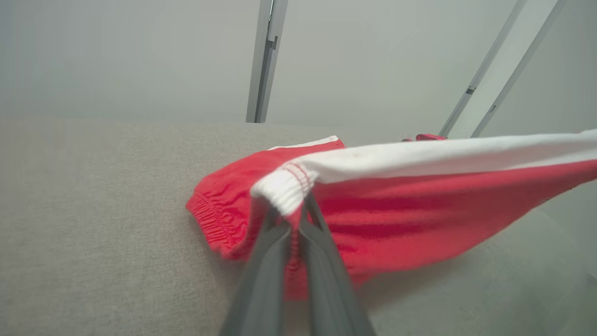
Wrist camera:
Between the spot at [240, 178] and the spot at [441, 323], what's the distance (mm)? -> About 231 mm apart.
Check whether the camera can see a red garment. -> Yes
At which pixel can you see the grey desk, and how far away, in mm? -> [88, 210], 203 mm
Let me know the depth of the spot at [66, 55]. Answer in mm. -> 460 mm, roughly.
